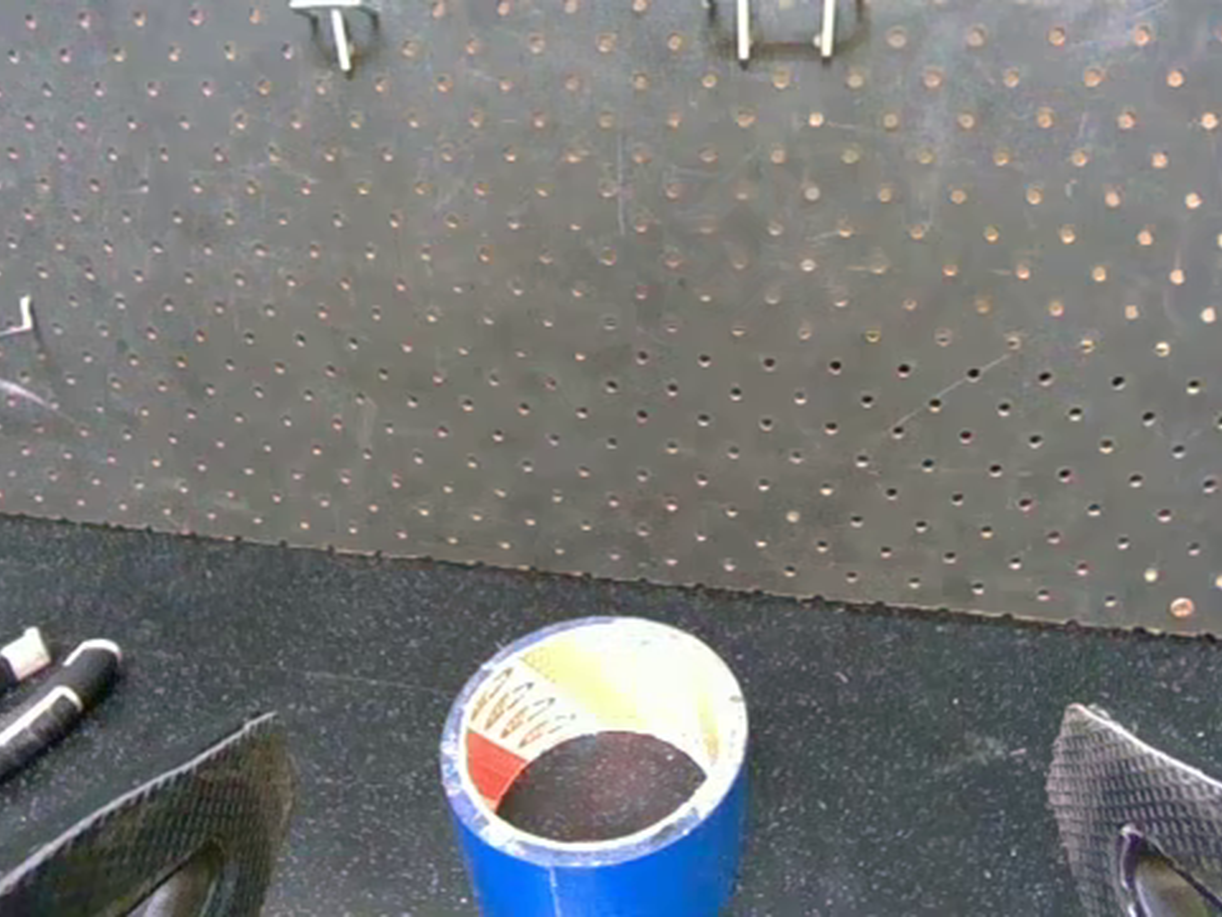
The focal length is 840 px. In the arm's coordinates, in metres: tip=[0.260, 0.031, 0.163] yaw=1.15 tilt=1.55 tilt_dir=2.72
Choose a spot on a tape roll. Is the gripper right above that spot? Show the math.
Tape roll: pixel (607, 676)
Going straight down, the gripper lands: below the picture
Offset right in the picture ≈ -0.028 m
Offset up in the picture ≈ 0.146 m
Picture right, in the arm's axes = (cos(yaw), sin(yaw)) = (cos(1.15), sin(1.15)) = (0.408, 0.913)
Picture up, in the arm's axes = (-sin(yaw), cos(yaw)) = (-0.913, 0.408)
Move = offset right × picture right + offset up × picture up = -0.028 × (0.408, 0.913) + 0.146 × (-0.913, 0.408) = (-0.145, 0.034) m
Target = tip + move = (0.260, 0.031) + (-0.145, 0.034) = (0.115, 0.065) m
Distance to move = √((-0.145)² + 0.034²) = 0.149 m
Lined up (within 0.02 m)? 0.149 ≥ 0.02, so no
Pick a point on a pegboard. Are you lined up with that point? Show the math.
Pegboard: pixel (968, 317)
Going straight down, the gripper lands: below the picture
Offset right in the picture ≈ 0.105 m
Offset up in the picture ≈ 0.226 m
Picture right, in the arm's axes = (cos(yaw), sin(yaw)) = (cos(1.15), sin(1.15)) = (0.408, 0.913)
Picture up, in the arm's axes = (-sin(yaw), cos(yaw)) = (-0.913, 0.408)
Move = offset right × picture right + offset up × picture up = 0.105 × (0.408, 0.913) + 0.226 × (-0.913, 0.408) = (-0.163, 0.188) m
Target = tip + move = (0.260, 0.031) + (-0.163, 0.188) = (0.097, 0.219) m
Distance to move = √((-0.163)² + 0.188²) = 0.249 m
Lined up (within 0.02 m)? 0.249 ≥ 0.02, so no
